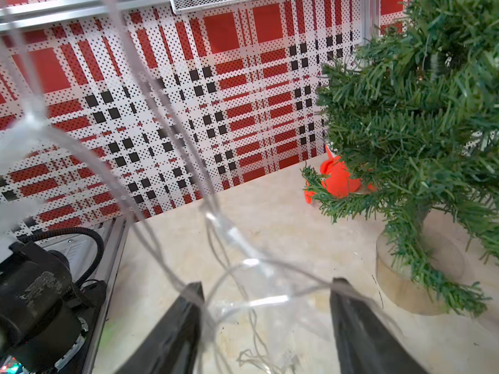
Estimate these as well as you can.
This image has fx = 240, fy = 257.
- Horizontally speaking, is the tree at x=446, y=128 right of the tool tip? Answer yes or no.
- Yes.
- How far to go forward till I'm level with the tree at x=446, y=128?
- Around 11.0 cm.
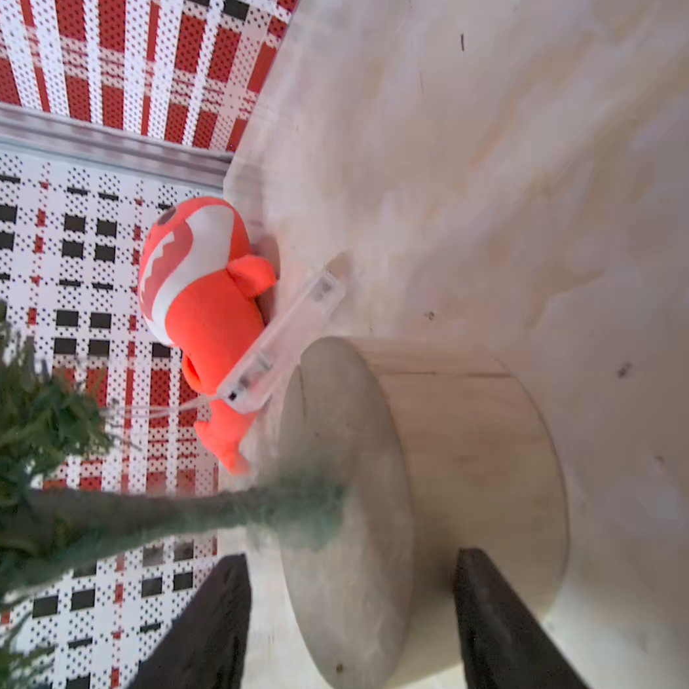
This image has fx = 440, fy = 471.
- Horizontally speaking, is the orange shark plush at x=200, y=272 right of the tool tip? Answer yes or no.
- No.
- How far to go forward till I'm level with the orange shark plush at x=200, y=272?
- Around 27.2 cm.
